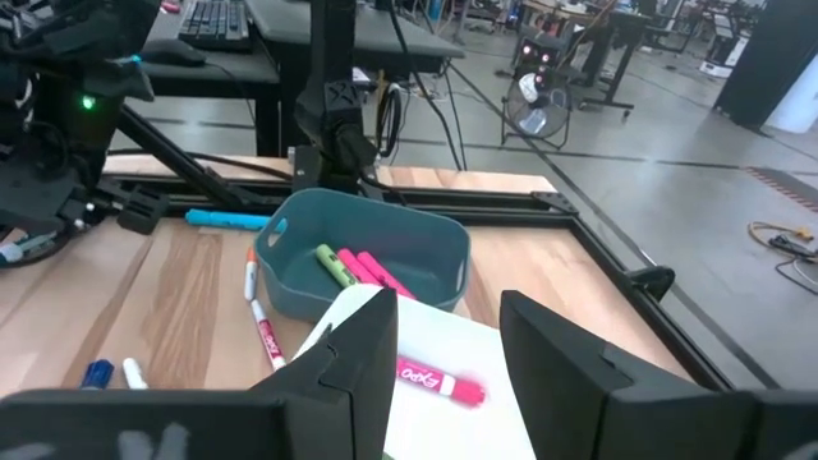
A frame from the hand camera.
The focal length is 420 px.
In the tool frame, the white bin at (492, 409) is offset from the fingertips by 6 cm right, 22 cm down and 19 cm forward.
The distance from the fingertips to the teal bin at (364, 243) is 40 cm.
Measured from the fingertips, the pink marker at (435, 381) is 28 cm away.
